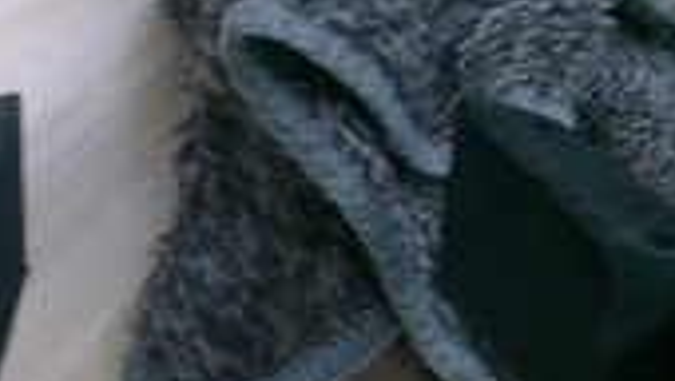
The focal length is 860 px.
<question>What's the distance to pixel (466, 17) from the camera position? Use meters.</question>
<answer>The camera is 0.127 m from pixel (466, 17).</answer>
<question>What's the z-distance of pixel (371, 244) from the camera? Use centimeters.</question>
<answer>Approximately 11.4 cm.</answer>
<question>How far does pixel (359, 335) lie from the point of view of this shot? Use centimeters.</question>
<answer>13.0 cm.</answer>
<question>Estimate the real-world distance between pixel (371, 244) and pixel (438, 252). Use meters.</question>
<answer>approx 0.008 m</answer>
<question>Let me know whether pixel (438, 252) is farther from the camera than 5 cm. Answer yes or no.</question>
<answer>yes</answer>
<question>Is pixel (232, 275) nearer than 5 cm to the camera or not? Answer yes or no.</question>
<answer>no</answer>
